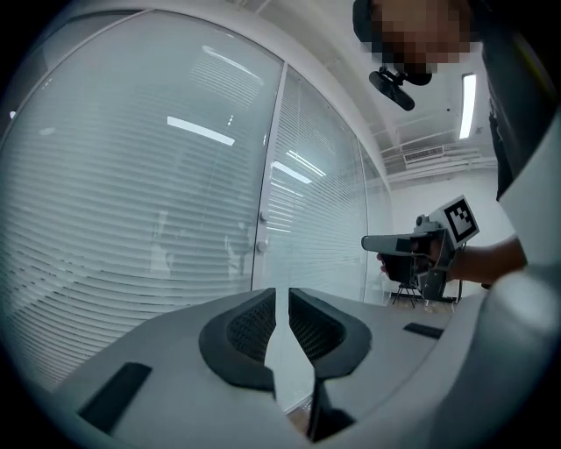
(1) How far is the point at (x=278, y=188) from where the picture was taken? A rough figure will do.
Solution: 0.48 metres, roughly.
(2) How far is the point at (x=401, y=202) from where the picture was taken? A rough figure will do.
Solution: 2.70 metres, roughly.
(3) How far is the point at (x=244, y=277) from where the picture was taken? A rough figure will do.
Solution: 0.38 metres, roughly.
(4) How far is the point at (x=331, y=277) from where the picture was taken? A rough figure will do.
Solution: 0.67 metres, roughly.
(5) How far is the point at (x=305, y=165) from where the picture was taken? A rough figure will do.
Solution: 0.60 metres, roughly.
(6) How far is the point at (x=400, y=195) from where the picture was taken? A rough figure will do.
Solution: 2.75 metres, roughly.
